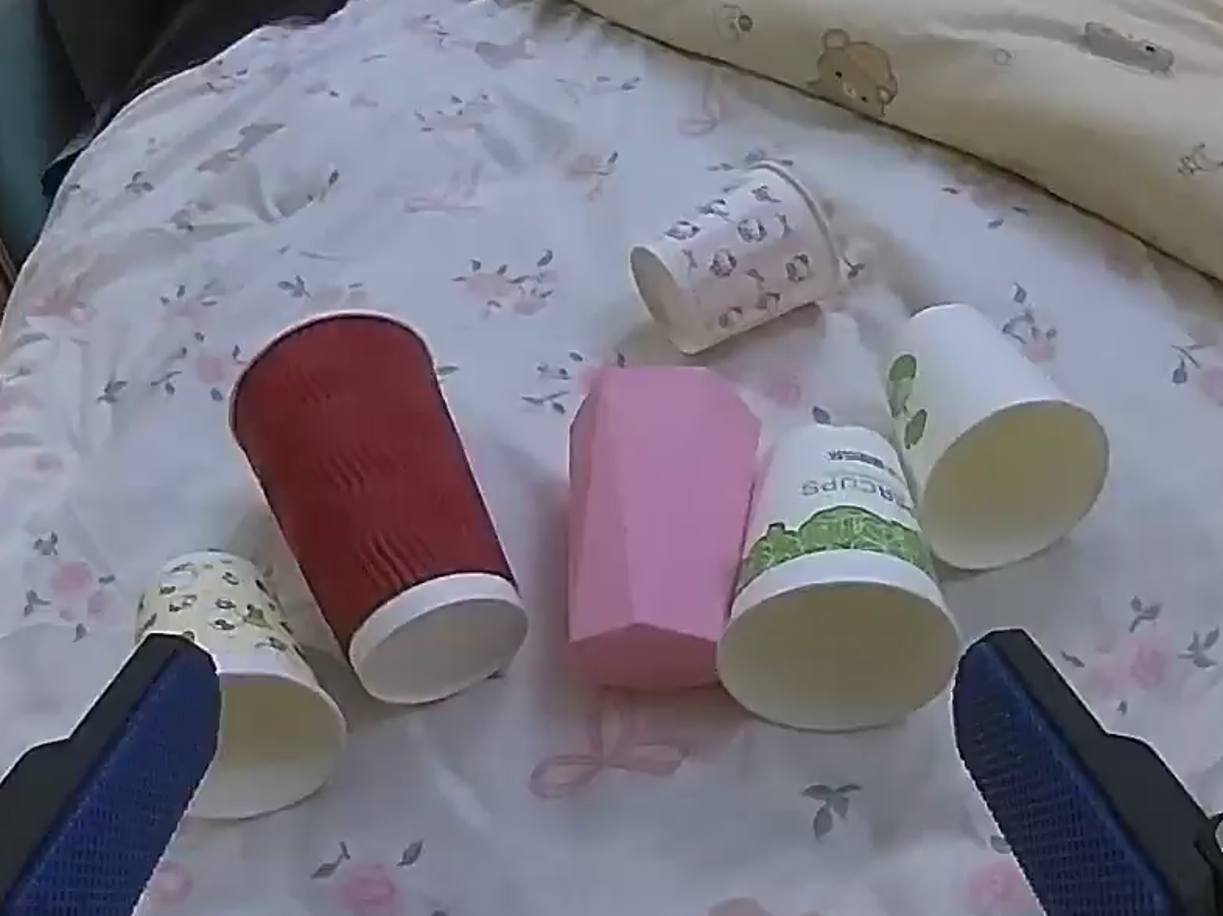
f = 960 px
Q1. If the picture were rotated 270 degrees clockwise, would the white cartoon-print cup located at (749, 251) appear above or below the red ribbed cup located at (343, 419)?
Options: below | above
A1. above

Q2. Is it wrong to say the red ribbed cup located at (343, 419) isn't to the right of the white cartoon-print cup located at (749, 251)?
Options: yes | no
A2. no

